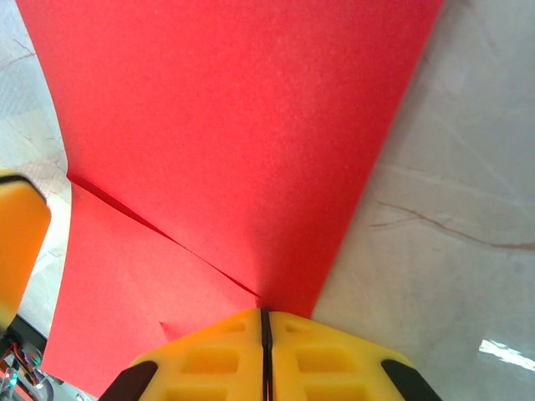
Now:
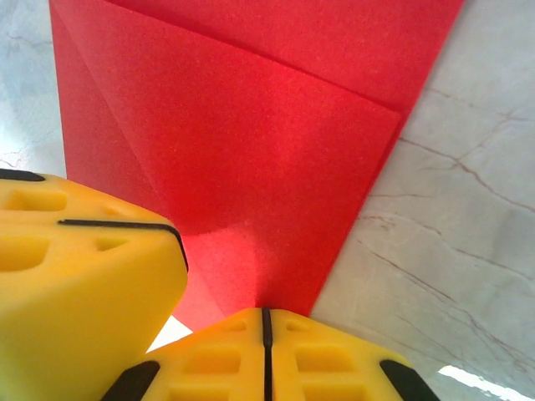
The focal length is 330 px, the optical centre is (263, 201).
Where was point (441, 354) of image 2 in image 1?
out of view
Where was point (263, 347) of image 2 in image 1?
on the gripper
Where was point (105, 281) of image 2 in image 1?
out of view
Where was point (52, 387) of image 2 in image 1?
out of view
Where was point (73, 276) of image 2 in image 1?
out of view
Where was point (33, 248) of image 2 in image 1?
out of view
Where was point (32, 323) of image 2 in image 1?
out of view
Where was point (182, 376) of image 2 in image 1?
on the gripper
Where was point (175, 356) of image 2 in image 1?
on the gripper
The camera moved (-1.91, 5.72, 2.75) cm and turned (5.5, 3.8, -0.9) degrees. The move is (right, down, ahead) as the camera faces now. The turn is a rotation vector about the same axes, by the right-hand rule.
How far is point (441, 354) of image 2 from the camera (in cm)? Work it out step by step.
Same point in image 1: out of view, so can't triangulate
Depth: about 7.0 cm
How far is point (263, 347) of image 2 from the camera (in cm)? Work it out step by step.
Same point in image 1: it moves with the camera, so can't triangulate
Depth: about 6.8 cm
